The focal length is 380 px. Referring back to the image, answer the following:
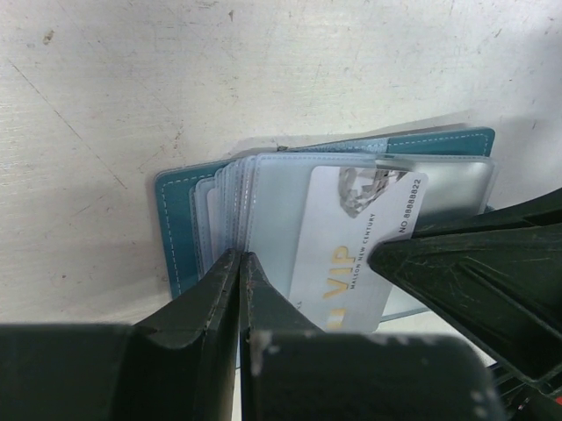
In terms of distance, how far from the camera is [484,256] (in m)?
0.158

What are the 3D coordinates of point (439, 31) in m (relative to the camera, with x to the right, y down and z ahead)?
(0.067, -0.076, 0.166)

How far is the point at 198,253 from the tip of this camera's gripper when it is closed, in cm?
1.7

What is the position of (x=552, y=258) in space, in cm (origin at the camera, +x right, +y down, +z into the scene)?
(10.1, 1.8, 14.8)

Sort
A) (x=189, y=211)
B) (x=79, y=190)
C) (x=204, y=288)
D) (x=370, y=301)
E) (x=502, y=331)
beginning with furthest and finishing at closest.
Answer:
1. (x=370, y=301)
2. (x=502, y=331)
3. (x=189, y=211)
4. (x=79, y=190)
5. (x=204, y=288)

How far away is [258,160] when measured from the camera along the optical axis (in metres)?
0.140

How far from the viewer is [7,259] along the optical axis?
0.385 ft

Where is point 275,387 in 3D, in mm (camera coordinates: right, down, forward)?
(0, 14, 30)

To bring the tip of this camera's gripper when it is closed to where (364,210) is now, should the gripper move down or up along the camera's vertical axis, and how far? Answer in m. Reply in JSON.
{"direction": "up", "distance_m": 0.019}

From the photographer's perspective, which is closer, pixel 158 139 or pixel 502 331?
pixel 158 139

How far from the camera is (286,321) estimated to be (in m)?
0.080

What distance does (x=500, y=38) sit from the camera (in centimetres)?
18.6

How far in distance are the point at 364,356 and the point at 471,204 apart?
18.5 cm

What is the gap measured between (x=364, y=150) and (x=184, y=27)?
90 mm

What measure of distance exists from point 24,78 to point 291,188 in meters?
0.094

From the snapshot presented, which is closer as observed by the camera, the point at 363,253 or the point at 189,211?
the point at 189,211

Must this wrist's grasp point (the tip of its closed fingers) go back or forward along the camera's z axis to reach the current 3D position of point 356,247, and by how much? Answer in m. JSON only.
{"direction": "forward", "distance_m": 0.025}

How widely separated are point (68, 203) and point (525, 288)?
0.173 metres

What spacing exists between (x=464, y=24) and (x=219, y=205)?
0.133 meters

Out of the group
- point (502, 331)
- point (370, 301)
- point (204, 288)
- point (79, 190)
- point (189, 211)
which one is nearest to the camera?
point (204, 288)

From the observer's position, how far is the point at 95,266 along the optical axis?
13.3cm

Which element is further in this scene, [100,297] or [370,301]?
[370,301]

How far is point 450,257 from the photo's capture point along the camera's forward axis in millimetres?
163

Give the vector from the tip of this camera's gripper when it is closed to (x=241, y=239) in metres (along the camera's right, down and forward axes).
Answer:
(0.001, -0.008, 0.001)

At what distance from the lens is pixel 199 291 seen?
0.317 feet

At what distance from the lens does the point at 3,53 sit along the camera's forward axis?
96mm

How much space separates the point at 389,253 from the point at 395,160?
4.1 cm
